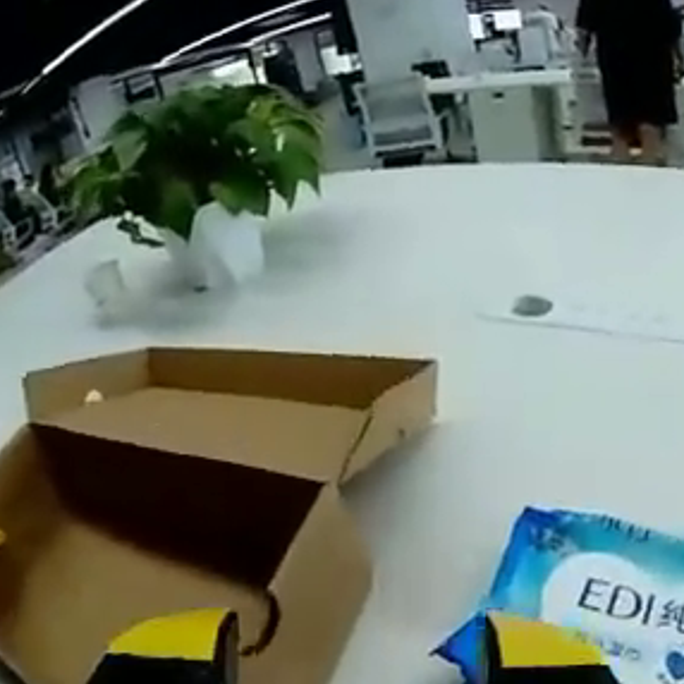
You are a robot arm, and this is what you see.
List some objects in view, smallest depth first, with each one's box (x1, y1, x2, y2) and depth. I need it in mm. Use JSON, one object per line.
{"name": "green potted plant", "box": [69, 86, 323, 287], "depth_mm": 589}
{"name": "white office chair", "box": [354, 74, 445, 163], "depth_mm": 3013}

